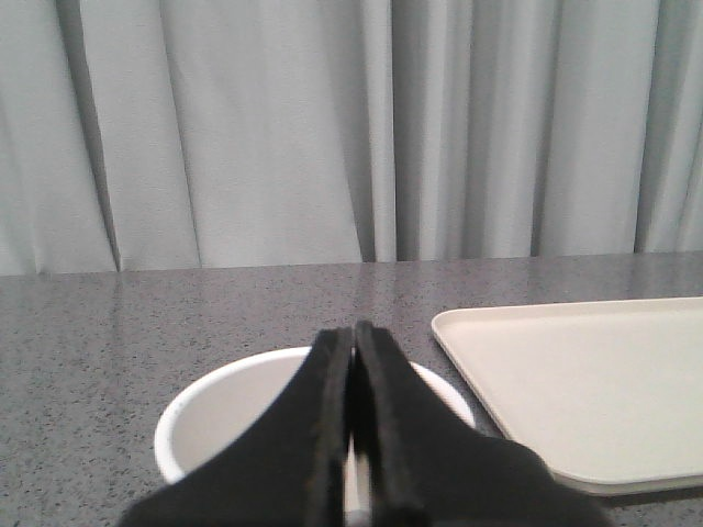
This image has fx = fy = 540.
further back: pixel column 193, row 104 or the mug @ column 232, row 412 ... pixel column 193, row 104
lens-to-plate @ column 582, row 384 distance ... 35 cm
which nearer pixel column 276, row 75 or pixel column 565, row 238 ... pixel column 276, row 75
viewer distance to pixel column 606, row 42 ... 64 cm
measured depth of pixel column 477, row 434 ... 8 cm
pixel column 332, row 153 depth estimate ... 62 cm
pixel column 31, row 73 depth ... 54 cm
